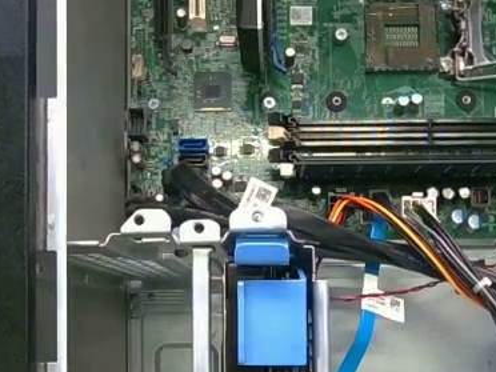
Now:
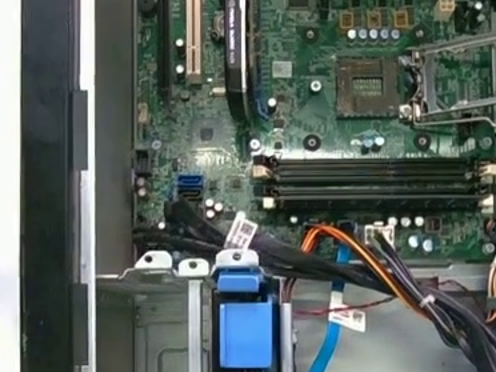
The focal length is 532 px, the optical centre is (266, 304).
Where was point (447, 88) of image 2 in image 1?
[495, 38]
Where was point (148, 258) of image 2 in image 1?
[139, 218]
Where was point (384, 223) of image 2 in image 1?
[424, 194]
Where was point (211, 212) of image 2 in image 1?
[218, 182]
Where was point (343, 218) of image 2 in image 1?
[375, 188]
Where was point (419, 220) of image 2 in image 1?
[464, 192]
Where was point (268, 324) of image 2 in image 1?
[301, 306]
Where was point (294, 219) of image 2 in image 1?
[316, 190]
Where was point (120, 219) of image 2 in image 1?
[110, 188]
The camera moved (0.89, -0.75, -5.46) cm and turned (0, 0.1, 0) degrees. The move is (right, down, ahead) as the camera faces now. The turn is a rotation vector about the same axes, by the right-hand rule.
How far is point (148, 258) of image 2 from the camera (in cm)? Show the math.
In image 1: (139, 218)
Lens distortion: small
Without the rotation = (139, 218) rotated by (0, -0.1, 0) degrees = (138, 218)
Parallax in y = 218 - 258 = -40 px
Pixels from centre = 218 - 304 = -86 px
Depth = (focal length * move down - pixels from centre * move ahead) / parallax = (532 * (-0.75) - (-86) * (-5.46)) / (-40) = (-399 - 469.56) / (-40) = -868.56 / (-40) = 21.7 cm
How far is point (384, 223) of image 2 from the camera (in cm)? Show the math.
In image 1: (424, 194)
Lens distortion: small
Without the rotation = (424, 194) rotated by (0, -0.1, 0) degrees = (423, 194)
Parallax in x = 423 - 384 = 39 px
Pixels from centre = 423 - 266 = 157 px
Depth = (focal length * move right - pixels from centre * move ahead) / parallax = (532 * 0.89 - 157 * (-5.46)) / 39 = (473.48 - (-857.22)) / 39 = 1330.7 / 39 = 34.1 cm
